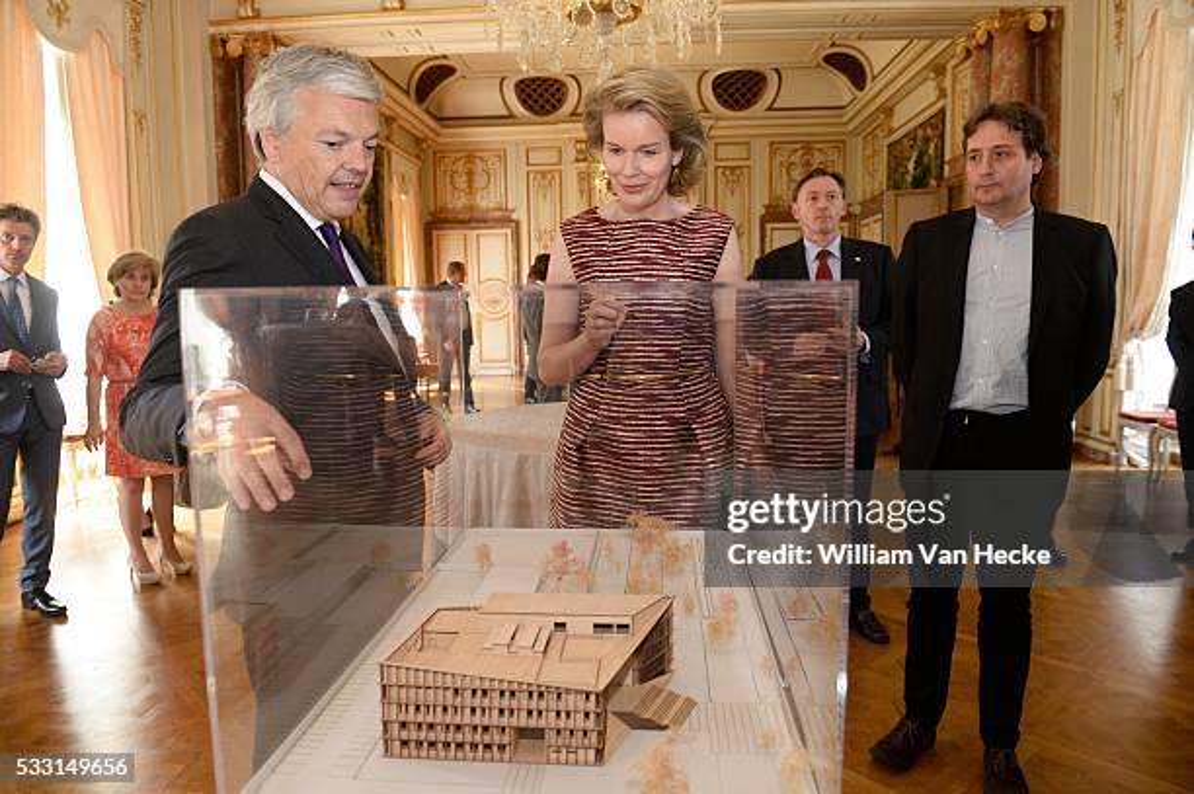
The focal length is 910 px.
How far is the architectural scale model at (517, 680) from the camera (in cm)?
88.5
